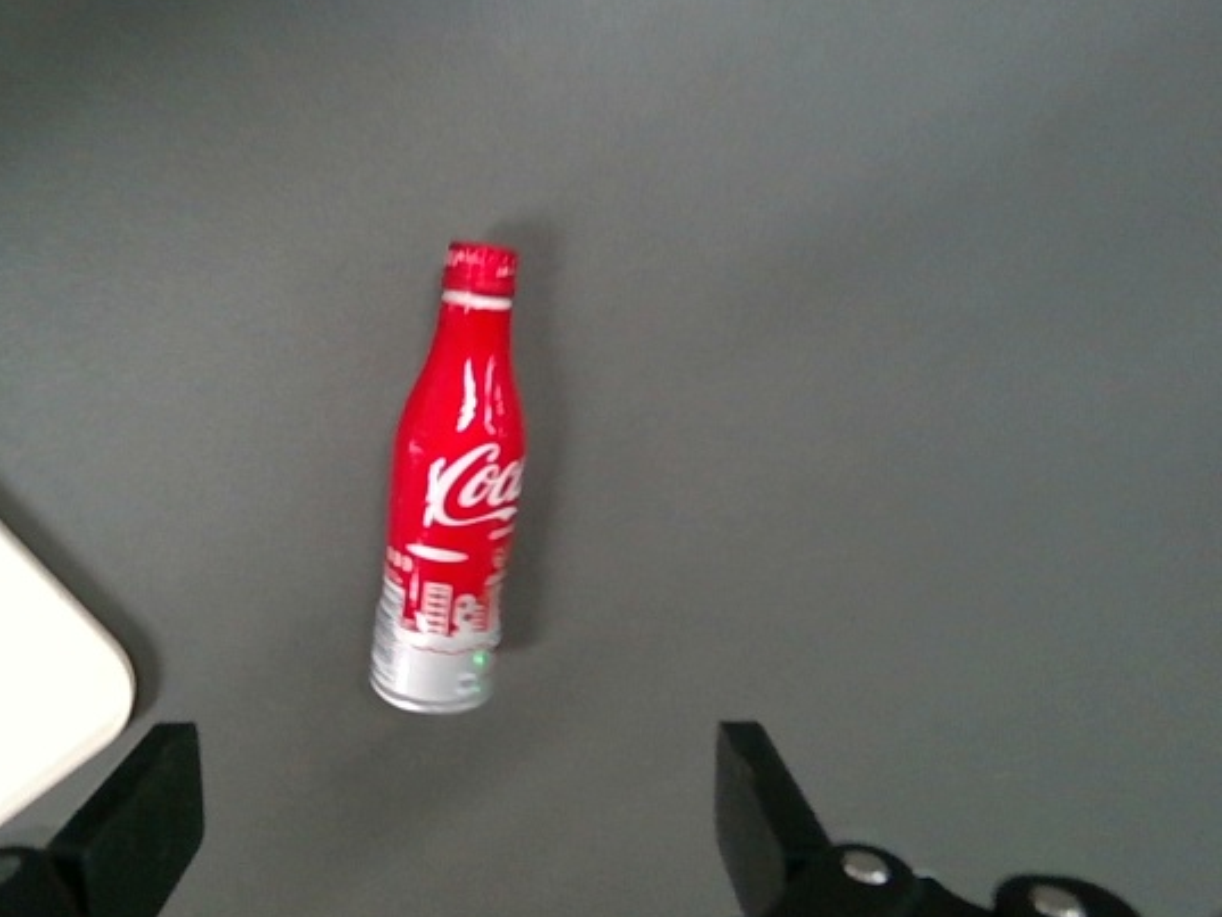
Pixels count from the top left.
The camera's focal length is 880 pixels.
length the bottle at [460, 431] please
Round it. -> 0.19 metres
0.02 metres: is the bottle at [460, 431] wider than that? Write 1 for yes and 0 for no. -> 1
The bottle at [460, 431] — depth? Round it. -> 0.33 metres
